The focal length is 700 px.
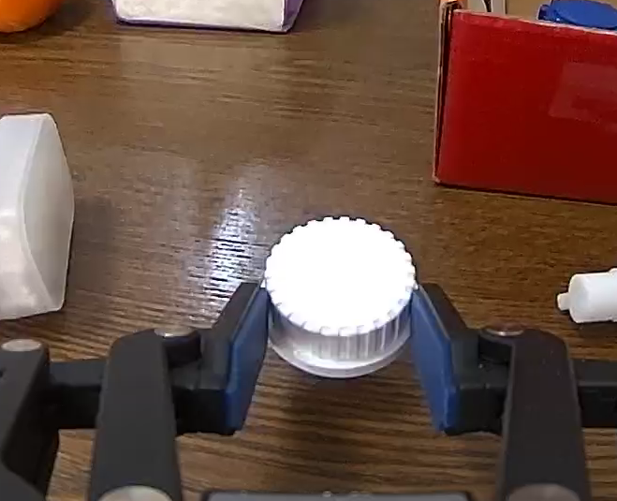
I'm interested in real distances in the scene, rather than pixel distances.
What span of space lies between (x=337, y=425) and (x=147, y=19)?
0.852 ft

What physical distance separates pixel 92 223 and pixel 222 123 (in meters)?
0.076

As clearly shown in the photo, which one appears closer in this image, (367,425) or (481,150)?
(367,425)

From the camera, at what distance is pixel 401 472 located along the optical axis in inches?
6.86

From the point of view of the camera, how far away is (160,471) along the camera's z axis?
2.77 inches

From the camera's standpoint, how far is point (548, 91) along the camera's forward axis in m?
0.217

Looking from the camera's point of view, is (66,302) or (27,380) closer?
(27,380)

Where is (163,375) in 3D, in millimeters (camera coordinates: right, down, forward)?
(-19, 17, 91)

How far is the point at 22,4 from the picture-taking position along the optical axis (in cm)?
33.8

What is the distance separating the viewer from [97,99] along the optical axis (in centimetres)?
30.6

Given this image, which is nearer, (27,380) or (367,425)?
(27,380)

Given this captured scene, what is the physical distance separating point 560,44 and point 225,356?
6.12 inches

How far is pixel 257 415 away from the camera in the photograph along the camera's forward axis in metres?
0.188

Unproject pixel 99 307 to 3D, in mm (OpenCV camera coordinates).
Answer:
(-66, 19, 215)

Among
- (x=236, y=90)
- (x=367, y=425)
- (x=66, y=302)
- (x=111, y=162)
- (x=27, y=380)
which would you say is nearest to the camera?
(x=27, y=380)

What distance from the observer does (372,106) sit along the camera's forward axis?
0.299 meters

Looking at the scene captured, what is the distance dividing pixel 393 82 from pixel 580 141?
110mm

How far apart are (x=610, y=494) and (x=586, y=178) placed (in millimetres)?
121

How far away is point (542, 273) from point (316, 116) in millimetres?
120

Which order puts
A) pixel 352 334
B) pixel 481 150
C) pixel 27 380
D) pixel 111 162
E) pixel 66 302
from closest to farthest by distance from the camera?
pixel 27 380 < pixel 352 334 < pixel 66 302 < pixel 481 150 < pixel 111 162

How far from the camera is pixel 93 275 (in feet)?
0.739

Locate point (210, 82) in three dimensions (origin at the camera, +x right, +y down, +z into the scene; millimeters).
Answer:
(-46, -77, 315)

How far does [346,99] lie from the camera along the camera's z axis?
0.994 feet
